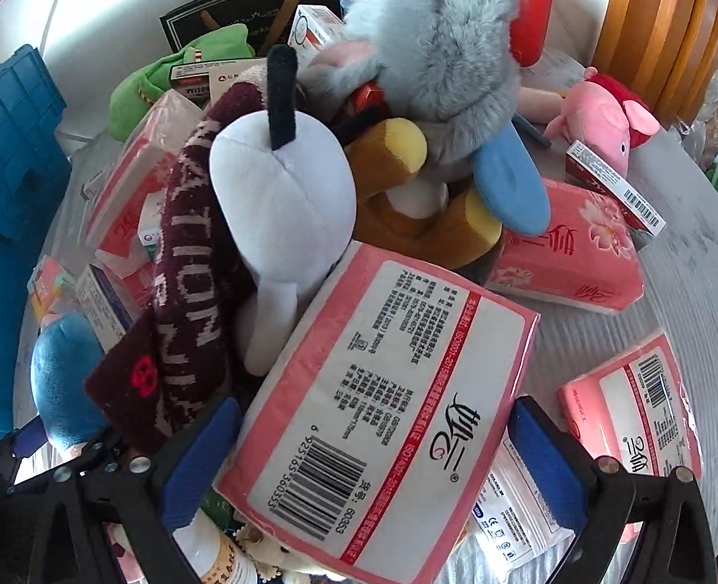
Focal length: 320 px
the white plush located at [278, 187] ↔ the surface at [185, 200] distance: 0.048 meters
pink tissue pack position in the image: [382, 421]
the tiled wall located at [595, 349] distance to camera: not found
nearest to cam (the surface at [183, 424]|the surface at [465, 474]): the surface at [465, 474]
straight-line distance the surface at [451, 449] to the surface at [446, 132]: 0.139 meters
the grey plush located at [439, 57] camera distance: 0.112 meters
